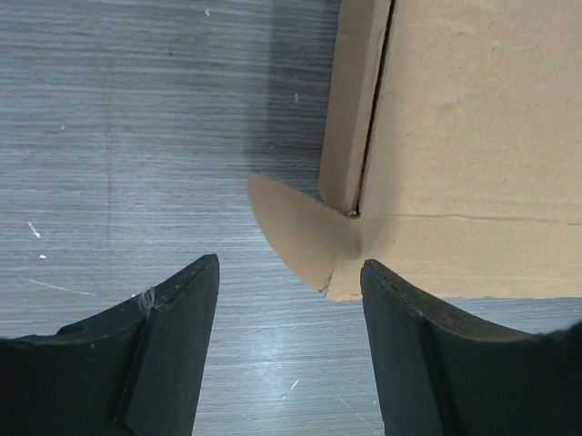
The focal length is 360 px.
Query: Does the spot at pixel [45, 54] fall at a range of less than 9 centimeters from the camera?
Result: No.
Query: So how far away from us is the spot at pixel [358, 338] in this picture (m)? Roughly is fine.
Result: Approx. 0.26 meters.
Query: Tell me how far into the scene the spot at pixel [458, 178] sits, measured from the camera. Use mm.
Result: Approx. 142 millimeters.
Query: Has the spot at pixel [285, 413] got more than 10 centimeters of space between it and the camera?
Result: Yes.
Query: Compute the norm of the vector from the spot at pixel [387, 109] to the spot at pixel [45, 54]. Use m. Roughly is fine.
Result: Approx. 0.15 meters.
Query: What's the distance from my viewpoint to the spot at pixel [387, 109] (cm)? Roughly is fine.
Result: Approx. 13 centimeters.
